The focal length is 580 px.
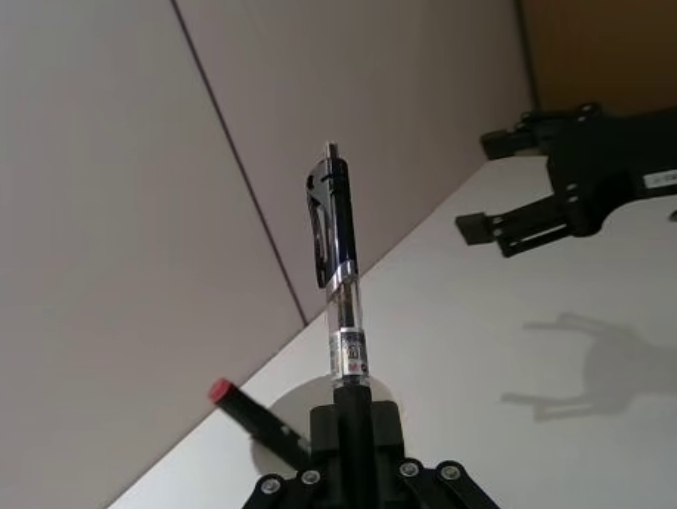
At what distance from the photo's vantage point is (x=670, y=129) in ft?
0.93

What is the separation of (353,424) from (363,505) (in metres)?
0.02

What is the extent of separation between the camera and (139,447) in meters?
0.50

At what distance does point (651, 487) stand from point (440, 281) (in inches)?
11.56

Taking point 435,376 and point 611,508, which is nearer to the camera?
point 611,508

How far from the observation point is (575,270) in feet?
1.89

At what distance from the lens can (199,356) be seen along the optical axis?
536mm

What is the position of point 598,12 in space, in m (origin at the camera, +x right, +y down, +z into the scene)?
(0.372, -0.347, 0.818)

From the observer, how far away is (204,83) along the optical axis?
50.4 centimetres

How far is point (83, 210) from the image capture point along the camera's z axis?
447 mm

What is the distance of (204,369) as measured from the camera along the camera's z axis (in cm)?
54.2

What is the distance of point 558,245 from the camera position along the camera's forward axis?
623mm

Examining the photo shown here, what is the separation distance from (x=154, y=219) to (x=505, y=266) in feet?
1.17

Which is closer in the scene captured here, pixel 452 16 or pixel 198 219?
pixel 198 219

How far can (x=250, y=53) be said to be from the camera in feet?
1.74

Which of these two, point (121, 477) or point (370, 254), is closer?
point (121, 477)

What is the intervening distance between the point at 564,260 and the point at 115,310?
431 mm

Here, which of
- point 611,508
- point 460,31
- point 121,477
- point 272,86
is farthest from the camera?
point 460,31

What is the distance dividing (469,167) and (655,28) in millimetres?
320

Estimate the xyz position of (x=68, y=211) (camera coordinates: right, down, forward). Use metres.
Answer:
(-0.207, -0.033, 0.439)

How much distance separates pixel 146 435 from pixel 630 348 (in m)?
0.41

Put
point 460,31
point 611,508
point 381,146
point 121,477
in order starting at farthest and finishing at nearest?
point 460,31 → point 381,146 → point 121,477 → point 611,508

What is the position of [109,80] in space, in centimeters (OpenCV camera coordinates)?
(-18.0, -13.7, 44.6)
